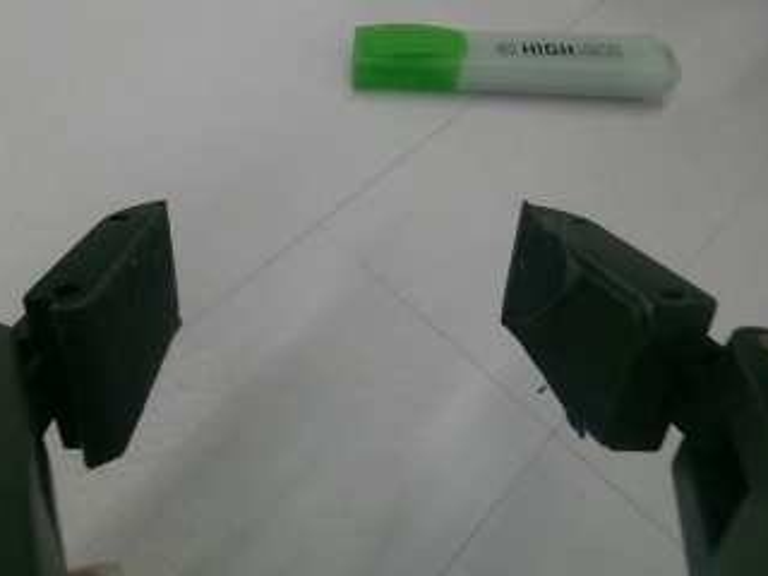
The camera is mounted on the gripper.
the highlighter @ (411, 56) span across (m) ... 0.02
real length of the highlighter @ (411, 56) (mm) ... 117
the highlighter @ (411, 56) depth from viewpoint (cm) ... 19
